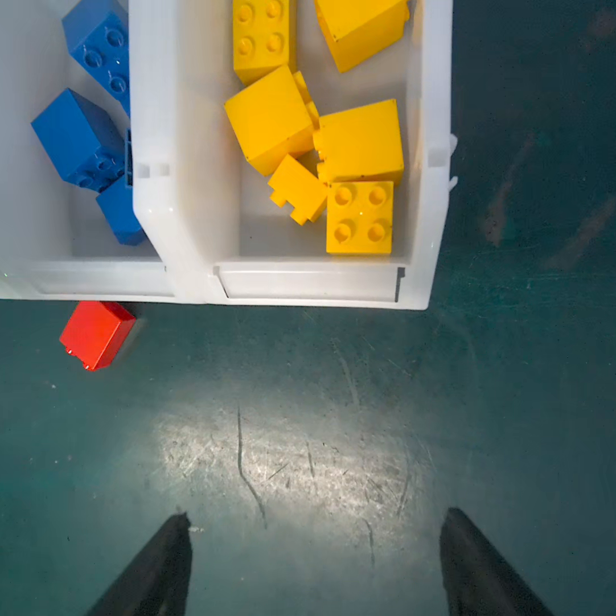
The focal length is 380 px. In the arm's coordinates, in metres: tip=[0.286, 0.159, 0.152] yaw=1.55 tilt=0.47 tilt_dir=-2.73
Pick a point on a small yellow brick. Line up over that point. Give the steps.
Small yellow brick: pixel (359, 202)
Spot straight below the gripper: (350, 398)
Gap right in the picture ≈ 0.008 m
Gap up in the picture ≈ 0.099 m
Picture right, in the arm's axes = (cos(yaw), sin(yaw)) = (cos(1.55), sin(1.55)) = (0.021, 1.000)
Picture up, in the arm's axes = (-sin(yaw), cos(yaw)) = (-1.000, 0.021)
Move = gap right * picture right + gap up * picture up = 0.008 * (0.021, 1.000) + 0.099 * (-1.000, 0.021) = (-0.099, 0.010) m
New position = tip + move = (0.286, 0.159) + (-0.099, 0.010) = (0.187, 0.169) m
Length of the move = sqrt((-0.099)^2 + 0.010^2) = 0.100 m
Lined up before the move (within 0.02 m)? 0.100 >= 0.02, so no
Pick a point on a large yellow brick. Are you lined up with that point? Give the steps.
Large yellow brick: pixel (272, 112)
Spot straight below the gripper: (350, 398)
Gap right in the picture ≈ -0.037 m
Gap up in the picture ≈ 0.146 m
Picture right, in the arm's axes = (cos(yaw), sin(yaw)) = (cos(1.55), sin(1.55)) = (0.021, 1.000)
Picture up, in the arm's axes = (-sin(yaw), cos(yaw)) = (-1.000, 0.021)
Move = gap right * picture right + gap up * picture up = -0.037 * (0.021, 1.000) + 0.146 * (-1.000, 0.021) = (-0.147, -0.034) m
New position = tip + move = (0.286, 0.159) + (-0.147, -0.034) = (0.139, 0.125) m
Length of the move = sqrt((-0.147)^2 + (-0.034)^2) = 0.151 m
Lined up (within 0.02 m)? 0.151 >= 0.02, so no
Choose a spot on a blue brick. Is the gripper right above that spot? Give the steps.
Blue brick: pixel (82, 140)
Spot straight below the gripper: (350, 398)
Gap right in the picture ≈ -0.149 m
Gap up in the picture ≈ 0.142 m
Picture right, in the arm's axes = (cos(yaw), sin(yaw)) = (cos(1.55), sin(1.55)) = (0.021, 1.000)
Picture up, in the arm's axes = (-sin(yaw), cos(yaw)) = (-1.000, 0.021)
Move = gap right * picture right + gap up * picture up = -0.149 * (0.021, 1.000) + 0.142 * (-1.000, 0.021) = (-0.145, -0.146) m
New position = tip + move = (0.286, 0.159) + (-0.145, -0.146) = (0.141, 0.013) m
Length of the move = sqrt((-0.145)^2 + (-0.146)^2) = 0.206 m
Lined up (within 0.02 m)? 0.206 >= 0.02, so no
